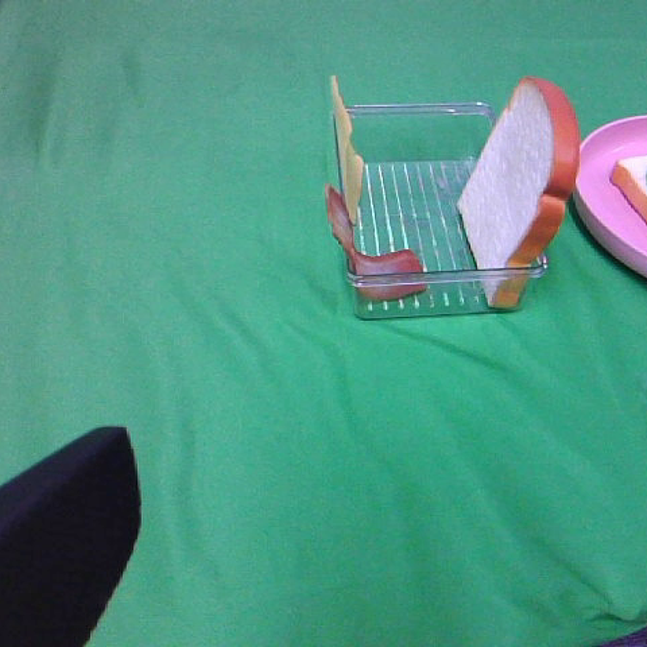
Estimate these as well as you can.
Would the part of the green cloth at <433, 479> be in the half of this photo touching the neighbouring image if the neighbour went on the left?
no
In the camera image, with column numbers increasing leftward, does the slice at <511, 205> have a larger or smaller column number than the gripper?
smaller
I want to add a text label beside the slice at <511, 205> on its side facing the gripper. Should it go to the right or left of the slice at <511, 205>?
left
